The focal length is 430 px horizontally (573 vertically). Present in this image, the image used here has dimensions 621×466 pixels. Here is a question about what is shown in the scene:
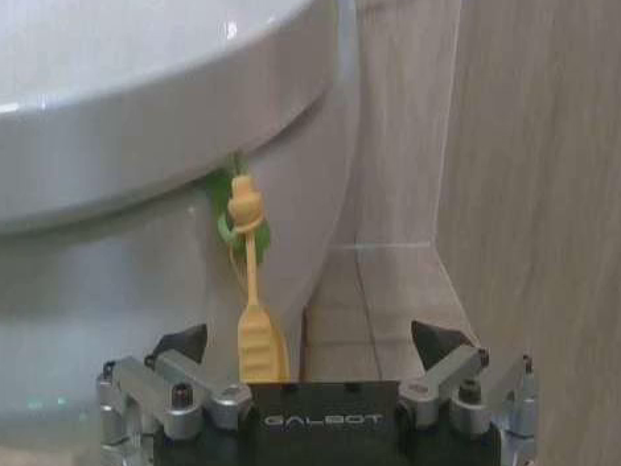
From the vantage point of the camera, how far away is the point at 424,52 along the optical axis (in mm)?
830

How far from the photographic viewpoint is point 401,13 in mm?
806

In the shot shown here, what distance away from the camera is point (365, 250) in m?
0.964

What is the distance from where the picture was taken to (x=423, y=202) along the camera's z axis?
0.934m

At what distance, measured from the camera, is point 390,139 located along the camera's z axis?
0.882m

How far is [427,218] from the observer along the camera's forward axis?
94.8 cm

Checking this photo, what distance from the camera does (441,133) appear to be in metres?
0.881

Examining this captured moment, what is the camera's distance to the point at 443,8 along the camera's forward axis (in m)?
0.805

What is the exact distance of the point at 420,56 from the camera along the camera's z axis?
832 millimetres
